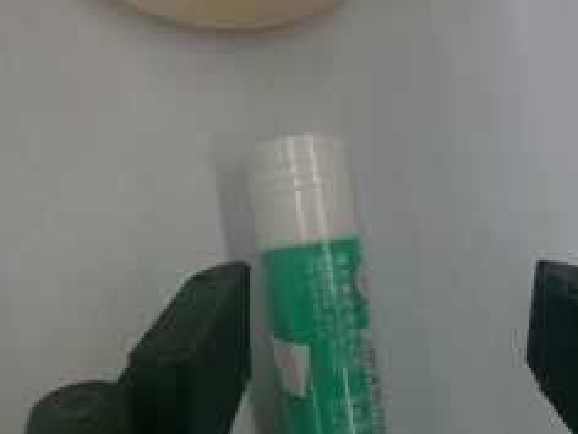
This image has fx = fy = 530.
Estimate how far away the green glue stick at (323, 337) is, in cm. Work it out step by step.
True size ≈ 2.4 cm
Edge pixels: (272, 345), (371, 331)
Size in pixels = √((371 − 272)² + (345 − 331)²) = 100 px
Distance = focal length × true size / size in pixels = 530 × 2.4 / 100 = 12.7 cm
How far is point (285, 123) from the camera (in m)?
0.147
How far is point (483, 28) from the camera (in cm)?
16.4
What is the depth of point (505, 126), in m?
0.165
